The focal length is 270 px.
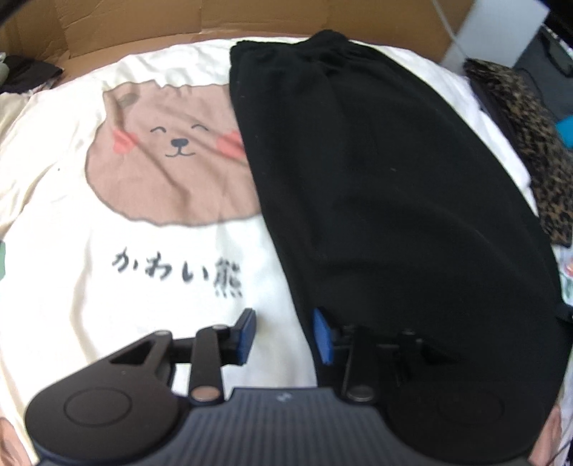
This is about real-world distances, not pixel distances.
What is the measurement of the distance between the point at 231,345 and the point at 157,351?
27 millimetres

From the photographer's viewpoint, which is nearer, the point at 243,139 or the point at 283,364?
the point at 283,364

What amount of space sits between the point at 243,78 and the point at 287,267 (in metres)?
0.170

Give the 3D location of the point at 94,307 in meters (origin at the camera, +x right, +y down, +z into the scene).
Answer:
(-0.135, 0.040, 0.149)

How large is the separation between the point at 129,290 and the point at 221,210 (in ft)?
0.291

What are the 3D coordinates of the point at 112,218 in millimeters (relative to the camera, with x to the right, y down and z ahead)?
(-135, -26, 174)

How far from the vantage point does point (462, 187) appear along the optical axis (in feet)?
0.655

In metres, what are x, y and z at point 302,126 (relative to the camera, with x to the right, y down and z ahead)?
(0.014, -0.096, 0.187)

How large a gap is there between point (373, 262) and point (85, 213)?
22.6cm

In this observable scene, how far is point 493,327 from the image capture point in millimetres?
166

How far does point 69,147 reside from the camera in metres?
0.188

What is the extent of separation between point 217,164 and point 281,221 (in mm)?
76

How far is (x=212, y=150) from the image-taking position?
20.4cm

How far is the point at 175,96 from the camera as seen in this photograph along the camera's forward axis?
0.224 metres

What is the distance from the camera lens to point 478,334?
0.163 metres

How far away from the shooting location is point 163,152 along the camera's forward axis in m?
0.199

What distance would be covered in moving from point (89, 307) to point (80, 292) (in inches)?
0.59

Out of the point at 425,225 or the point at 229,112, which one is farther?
the point at 229,112

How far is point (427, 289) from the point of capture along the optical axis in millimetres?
168

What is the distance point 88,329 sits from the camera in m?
0.142

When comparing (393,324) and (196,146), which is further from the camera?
(196,146)
